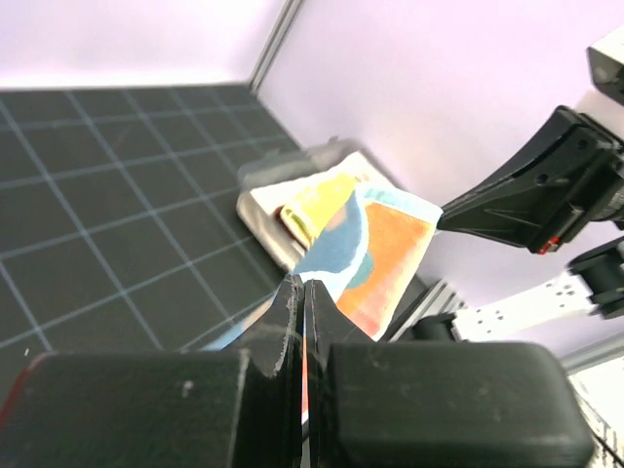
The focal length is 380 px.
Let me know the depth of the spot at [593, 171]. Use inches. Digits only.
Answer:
10.5
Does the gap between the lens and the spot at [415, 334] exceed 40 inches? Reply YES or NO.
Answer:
NO
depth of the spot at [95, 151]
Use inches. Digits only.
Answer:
24.9
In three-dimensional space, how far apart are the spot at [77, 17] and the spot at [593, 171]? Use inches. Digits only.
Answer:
29.6
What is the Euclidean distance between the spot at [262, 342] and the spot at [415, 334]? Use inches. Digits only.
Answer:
23.0
